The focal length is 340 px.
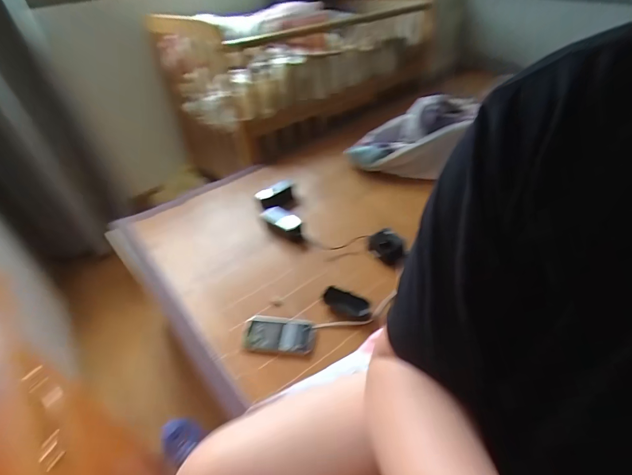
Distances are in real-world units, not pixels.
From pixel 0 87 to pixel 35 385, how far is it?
123.4 cm

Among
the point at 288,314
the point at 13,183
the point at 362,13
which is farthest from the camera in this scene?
the point at 362,13

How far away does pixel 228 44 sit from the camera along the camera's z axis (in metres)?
1.200

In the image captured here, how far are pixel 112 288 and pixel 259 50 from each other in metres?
1.034

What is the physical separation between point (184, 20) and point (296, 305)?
3.477 feet

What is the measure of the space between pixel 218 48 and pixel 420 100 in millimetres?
722

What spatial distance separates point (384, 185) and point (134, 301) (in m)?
0.928

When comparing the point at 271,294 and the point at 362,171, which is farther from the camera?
the point at 362,171

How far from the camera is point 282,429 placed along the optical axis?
346 millimetres

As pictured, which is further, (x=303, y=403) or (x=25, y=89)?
(x=25, y=89)

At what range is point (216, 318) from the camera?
0.757 metres

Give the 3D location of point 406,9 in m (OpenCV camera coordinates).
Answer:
(0.502, -1.258, 1.870)

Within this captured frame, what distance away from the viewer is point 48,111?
1227mm

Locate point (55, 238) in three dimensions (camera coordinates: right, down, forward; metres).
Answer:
(-1.162, 0.003, 1.506)

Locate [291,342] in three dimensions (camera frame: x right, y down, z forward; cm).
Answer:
(-5.0, 21.7, 69.7)

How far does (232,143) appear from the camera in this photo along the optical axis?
1404 millimetres

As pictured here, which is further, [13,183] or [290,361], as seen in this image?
[13,183]

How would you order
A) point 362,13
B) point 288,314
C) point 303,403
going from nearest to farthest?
1. point 303,403
2. point 288,314
3. point 362,13

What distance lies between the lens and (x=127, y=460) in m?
0.577

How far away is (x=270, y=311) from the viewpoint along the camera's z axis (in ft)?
2.497

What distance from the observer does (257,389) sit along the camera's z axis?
2.046ft

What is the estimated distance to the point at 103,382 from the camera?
3.379 ft

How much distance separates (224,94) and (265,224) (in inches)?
22.07
